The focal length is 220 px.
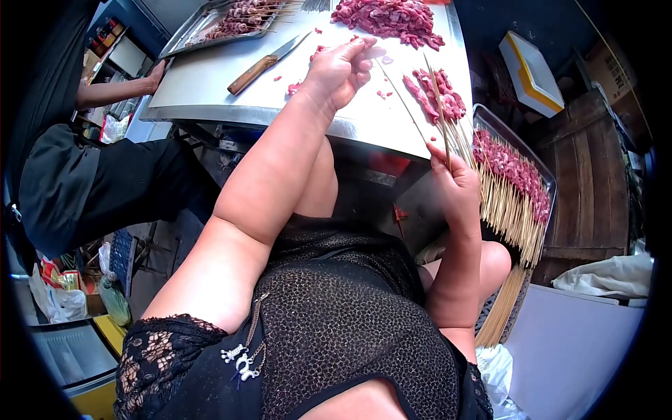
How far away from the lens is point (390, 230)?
32.47 inches

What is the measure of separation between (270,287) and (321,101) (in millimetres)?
227

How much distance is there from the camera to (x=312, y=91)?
23.4 centimetres

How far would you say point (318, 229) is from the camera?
0.38 metres

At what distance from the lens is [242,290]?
0.619 feet

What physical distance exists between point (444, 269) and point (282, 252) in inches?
10.45

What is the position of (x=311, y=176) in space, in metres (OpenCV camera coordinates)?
(-0.030, -0.037, 0.296)

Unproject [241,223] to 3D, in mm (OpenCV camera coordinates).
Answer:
(-110, 25, 242)

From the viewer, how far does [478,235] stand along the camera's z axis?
25.5 centimetres

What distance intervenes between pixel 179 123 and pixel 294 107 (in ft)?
2.24

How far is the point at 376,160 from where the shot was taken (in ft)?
2.38

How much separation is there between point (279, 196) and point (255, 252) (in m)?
0.07

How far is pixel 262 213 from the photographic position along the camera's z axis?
24.6cm

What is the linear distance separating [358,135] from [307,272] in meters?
0.23

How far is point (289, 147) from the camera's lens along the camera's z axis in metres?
0.25

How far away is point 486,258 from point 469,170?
0.19 metres

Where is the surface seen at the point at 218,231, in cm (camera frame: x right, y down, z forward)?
(-13.2, 3.3, 22.2)

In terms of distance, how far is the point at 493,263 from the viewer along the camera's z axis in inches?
12.31
